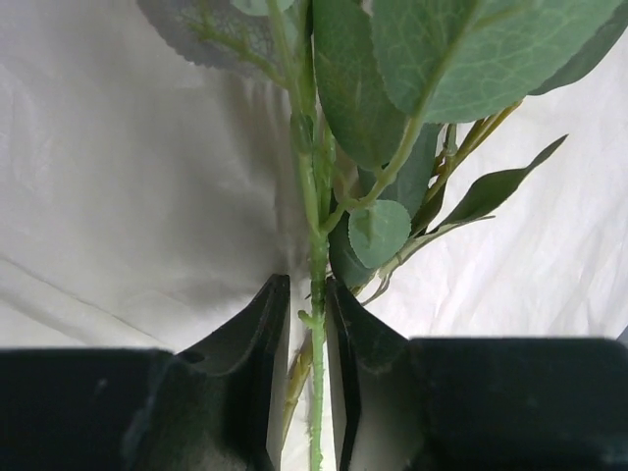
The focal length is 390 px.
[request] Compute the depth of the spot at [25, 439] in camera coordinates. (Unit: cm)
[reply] Approximately 2.9 centimetres
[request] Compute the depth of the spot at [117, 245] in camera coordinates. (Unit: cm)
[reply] Approximately 11.5 centimetres
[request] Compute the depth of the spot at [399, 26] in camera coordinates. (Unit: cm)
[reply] Approximately 6.5 centimetres
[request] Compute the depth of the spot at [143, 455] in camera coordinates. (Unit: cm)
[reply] Approximately 2.9 centimetres
